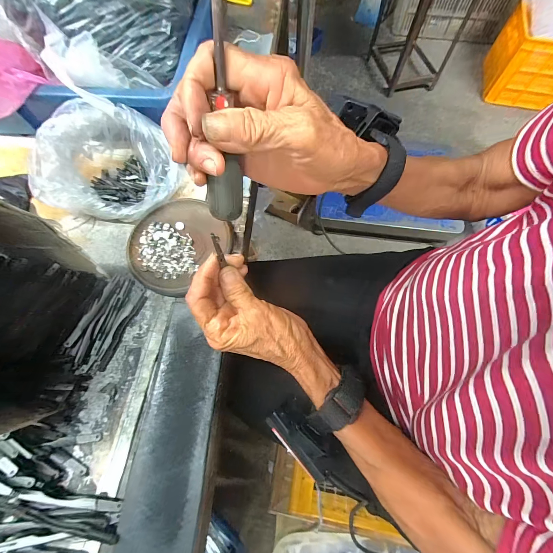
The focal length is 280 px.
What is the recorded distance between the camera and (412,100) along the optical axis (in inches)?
52.84

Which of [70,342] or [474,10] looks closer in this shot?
[70,342]

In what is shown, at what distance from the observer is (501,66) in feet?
4.002

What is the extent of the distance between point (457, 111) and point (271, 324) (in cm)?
159.1

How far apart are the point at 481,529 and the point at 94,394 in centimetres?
32.7

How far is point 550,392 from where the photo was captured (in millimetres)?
156

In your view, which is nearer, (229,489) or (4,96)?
(4,96)

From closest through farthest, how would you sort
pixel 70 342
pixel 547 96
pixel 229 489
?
pixel 70 342
pixel 229 489
pixel 547 96

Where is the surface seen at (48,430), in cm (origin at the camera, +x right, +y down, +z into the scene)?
(-19.9, 13.5, 24.1)

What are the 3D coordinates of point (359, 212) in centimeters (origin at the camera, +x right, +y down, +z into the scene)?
(7.3, -5.6, 24.2)

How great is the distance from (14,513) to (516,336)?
1.237 feet

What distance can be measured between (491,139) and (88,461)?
164.7 cm

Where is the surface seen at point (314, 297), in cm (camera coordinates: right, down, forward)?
(5.6, 3.2, 41.0)

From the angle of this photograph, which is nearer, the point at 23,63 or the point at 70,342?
the point at 70,342

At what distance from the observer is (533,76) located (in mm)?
1163

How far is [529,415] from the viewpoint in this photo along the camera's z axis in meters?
0.166

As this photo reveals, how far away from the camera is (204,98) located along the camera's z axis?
0.146m

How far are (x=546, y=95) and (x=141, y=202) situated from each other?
1730 mm

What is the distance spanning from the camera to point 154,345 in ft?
0.888

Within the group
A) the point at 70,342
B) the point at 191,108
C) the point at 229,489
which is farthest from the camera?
the point at 229,489

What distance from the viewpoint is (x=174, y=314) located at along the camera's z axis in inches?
10.79

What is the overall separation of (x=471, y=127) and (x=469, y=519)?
5.064ft

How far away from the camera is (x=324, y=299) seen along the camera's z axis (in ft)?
1.338
